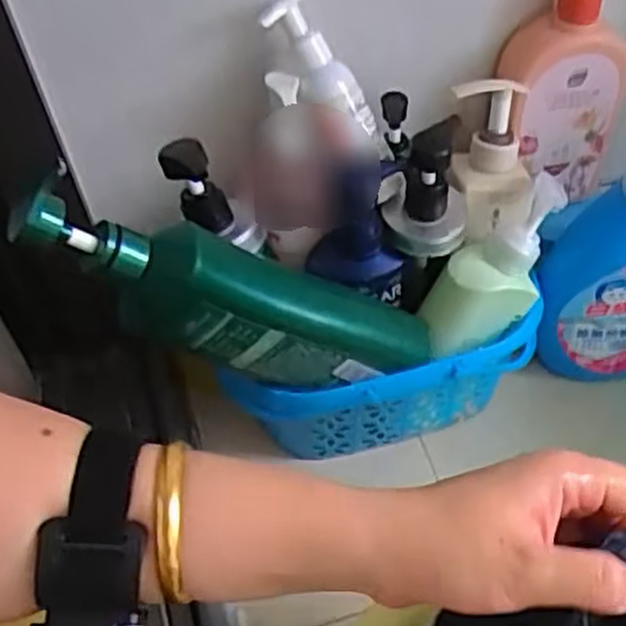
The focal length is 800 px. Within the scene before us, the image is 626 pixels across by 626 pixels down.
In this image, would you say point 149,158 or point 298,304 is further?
point 149,158

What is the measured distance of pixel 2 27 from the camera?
1.581 feet

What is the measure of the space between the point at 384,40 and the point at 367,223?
13.0cm

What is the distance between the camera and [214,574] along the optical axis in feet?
1.008

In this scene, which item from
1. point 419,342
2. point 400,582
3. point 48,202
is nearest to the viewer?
point 400,582

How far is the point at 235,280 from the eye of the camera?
49.6 centimetres

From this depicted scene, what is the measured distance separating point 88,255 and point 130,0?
154 millimetres

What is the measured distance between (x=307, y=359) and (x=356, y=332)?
37 millimetres

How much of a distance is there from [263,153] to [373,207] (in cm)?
8.3

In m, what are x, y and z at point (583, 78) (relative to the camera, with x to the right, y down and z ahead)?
(0.204, -0.175, 0.595)

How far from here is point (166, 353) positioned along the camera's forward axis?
2.184 ft

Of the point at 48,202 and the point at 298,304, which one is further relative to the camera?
the point at 298,304

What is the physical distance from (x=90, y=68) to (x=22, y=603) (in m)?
0.354

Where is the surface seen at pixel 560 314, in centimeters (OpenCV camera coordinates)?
(20.0, 0.1, 62.7)

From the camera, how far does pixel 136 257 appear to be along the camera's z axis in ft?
1.570

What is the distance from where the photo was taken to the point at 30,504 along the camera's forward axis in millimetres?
300

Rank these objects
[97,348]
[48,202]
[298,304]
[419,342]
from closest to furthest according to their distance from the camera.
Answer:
[48,202] < [298,304] < [419,342] < [97,348]

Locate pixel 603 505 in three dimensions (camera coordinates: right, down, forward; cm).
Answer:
(11.8, 7.8, 30.7)

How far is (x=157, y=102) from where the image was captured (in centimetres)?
56.6

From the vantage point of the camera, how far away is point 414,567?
285mm

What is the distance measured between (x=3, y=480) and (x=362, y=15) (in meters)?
0.400

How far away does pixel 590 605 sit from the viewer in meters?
0.278

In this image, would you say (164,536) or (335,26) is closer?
(164,536)
